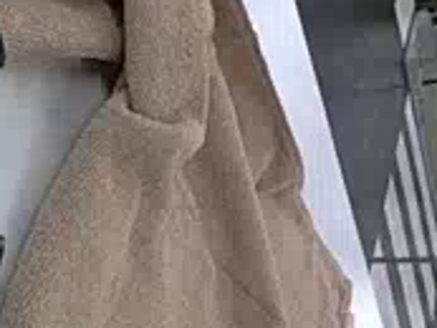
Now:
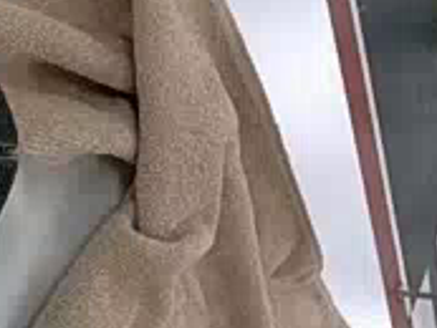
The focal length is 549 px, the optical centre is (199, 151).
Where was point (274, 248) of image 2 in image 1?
[254, 159]
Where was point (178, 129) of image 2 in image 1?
[163, 11]
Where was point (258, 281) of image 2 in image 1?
[247, 183]
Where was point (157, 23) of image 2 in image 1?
out of view
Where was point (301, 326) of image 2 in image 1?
[285, 245]
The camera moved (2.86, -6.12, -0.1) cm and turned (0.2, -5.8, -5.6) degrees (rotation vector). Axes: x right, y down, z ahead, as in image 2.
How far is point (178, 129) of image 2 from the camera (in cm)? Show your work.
Same point in image 1: (163, 11)
Lens distortion: small
Corrected for the turn = (163, 11) rotated by (-0.2, 5.8, 5.6) degrees = (232, 13)
Disparity in y = 13 - 129 = -116 px
Pixels from centre = 13 - 151 = -138 px
Depth = (focal length * move down - pixels from centre * move ahead) / disparity = (549 * (-6.12) - (-138) * (-0.1)) / (-116) = (-3359.88 - 13.8) / (-116) = -3373.68 / (-116) = 29.1 cm
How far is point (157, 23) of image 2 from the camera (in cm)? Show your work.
Same point in image 1: out of view, so can't triangulate
Estimated depth ≈ 27.9 cm
